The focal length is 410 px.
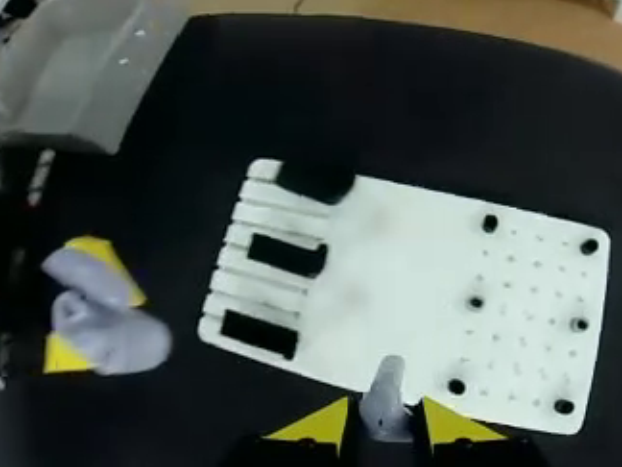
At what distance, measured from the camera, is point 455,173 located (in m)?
0.303

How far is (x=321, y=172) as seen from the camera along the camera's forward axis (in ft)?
0.972

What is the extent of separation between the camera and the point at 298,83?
0.373m

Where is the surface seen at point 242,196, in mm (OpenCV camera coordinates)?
(-58, -30, 337)

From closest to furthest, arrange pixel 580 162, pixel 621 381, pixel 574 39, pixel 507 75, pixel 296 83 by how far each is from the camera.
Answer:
pixel 621 381
pixel 580 162
pixel 507 75
pixel 296 83
pixel 574 39

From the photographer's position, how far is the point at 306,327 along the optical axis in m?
0.290

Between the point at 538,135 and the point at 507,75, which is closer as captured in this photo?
the point at 538,135

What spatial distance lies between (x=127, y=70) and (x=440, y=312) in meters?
0.396

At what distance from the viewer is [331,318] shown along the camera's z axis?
287 millimetres

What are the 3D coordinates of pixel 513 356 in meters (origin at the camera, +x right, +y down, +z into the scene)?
(0.137, 0.085, 0.245)

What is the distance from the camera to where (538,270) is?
258 millimetres

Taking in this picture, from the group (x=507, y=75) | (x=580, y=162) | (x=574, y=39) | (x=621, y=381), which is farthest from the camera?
(x=574, y=39)

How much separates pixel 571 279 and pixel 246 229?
0.253 m

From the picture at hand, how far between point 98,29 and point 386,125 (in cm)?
50.0

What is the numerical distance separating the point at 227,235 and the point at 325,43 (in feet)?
0.706

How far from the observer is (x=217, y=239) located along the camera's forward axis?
1.117 ft

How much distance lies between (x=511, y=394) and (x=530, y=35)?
4.637ft

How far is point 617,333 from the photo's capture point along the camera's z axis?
23.0 cm

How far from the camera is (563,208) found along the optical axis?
0.271m

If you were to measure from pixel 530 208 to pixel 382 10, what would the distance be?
4.533 ft

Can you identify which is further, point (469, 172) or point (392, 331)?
point (469, 172)

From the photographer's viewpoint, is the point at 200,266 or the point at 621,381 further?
the point at 200,266

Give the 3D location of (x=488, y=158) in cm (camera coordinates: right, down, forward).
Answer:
(14.0, -6.2, 30.0)
